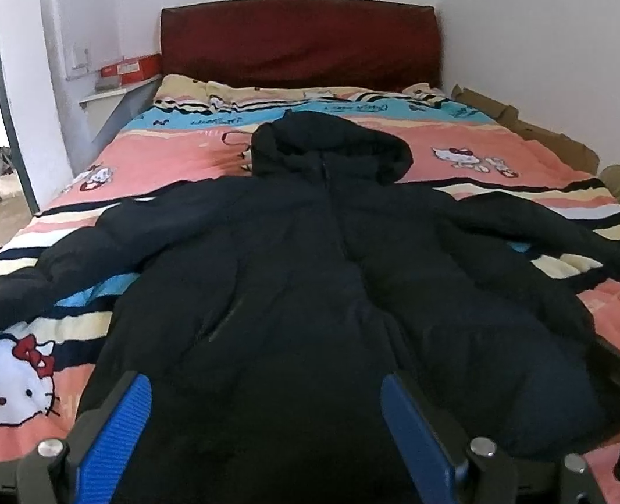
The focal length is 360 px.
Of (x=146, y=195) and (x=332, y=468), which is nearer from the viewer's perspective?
(x=332, y=468)

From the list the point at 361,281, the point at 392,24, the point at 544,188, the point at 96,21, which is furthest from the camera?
the point at 392,24

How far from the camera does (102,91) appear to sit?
1.35 metres

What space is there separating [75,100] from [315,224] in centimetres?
137.1

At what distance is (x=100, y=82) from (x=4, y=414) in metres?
1.67

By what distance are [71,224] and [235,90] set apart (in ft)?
4.13

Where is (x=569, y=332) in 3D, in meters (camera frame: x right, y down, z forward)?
(0.271, 0.074, 0.290)

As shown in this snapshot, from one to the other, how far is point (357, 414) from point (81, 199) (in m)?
0.73

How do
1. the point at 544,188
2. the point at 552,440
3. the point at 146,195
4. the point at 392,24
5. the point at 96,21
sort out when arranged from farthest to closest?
1. the point at 392,24
2. the point at 96,21
3. the point at 544,188
4. the point at 146,195
5. the point at 552,440

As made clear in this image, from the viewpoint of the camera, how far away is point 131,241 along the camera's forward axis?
42.7cm

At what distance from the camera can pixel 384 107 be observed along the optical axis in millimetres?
1389

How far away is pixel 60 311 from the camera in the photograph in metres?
0.37

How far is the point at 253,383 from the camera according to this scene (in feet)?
0.80

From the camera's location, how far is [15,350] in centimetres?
29.6

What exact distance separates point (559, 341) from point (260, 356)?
285mm

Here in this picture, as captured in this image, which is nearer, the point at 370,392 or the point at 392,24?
the point at 370,392

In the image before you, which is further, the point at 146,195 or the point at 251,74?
the point at 251,74

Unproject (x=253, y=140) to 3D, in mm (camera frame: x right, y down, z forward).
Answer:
(-105, -218, 665)

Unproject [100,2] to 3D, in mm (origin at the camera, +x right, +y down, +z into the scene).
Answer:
(-992, -1301, 1243)

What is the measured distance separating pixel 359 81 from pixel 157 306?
1.73 meters

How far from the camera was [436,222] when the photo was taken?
0.55m

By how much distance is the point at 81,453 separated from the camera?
0.06 meters

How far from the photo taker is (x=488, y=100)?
4.496ft
